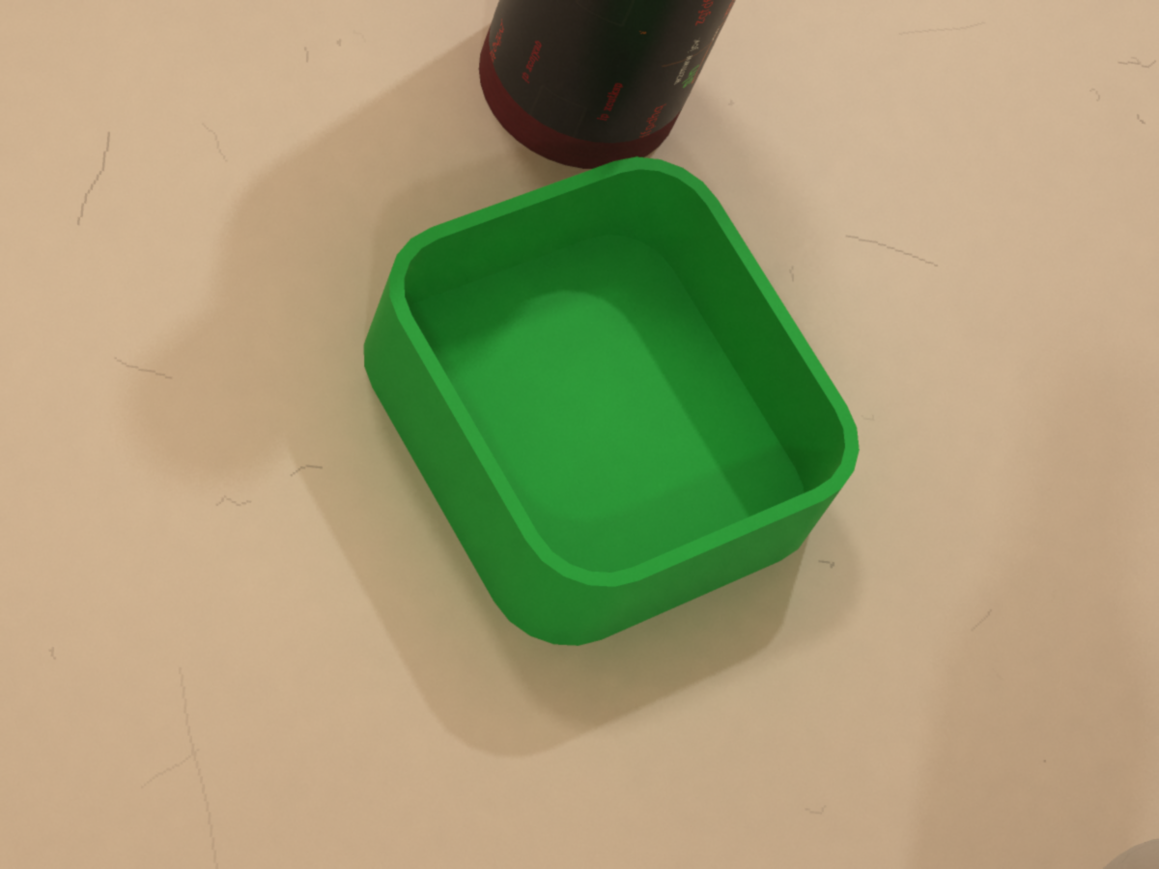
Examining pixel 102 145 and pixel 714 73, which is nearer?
pixel 102 145

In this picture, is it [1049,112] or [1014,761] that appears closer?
[1014,761]

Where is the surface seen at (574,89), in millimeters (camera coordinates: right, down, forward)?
(-2, -101, 863)

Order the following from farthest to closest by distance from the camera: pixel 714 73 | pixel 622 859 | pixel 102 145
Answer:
pixel 714 73 → pixel 102 145 → pixel 622 859

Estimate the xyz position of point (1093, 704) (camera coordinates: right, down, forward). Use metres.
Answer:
(0.149, 0.078, 0.852)

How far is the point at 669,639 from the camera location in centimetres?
82.8

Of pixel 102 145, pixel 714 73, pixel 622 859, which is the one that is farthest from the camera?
pixel 714 73

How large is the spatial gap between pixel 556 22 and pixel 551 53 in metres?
0.013

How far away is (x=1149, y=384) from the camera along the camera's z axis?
0.911m

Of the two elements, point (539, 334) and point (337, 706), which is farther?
point (539, 334)

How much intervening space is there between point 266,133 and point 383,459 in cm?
11.2

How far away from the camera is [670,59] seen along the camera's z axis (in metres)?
0.850

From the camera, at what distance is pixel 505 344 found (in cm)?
85.7

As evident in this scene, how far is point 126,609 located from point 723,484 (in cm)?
17.8

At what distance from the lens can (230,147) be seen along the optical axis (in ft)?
2.850

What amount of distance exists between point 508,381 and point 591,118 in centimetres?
8.5

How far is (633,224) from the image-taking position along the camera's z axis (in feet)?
2.884

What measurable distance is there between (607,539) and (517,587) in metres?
0.041

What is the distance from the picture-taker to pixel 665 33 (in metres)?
0.836

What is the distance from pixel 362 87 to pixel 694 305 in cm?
12.1

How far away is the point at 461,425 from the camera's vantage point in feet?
2.618

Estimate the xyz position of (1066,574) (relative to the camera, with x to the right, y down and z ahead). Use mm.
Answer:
(145, 42, 871)

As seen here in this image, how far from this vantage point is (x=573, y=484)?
841mm
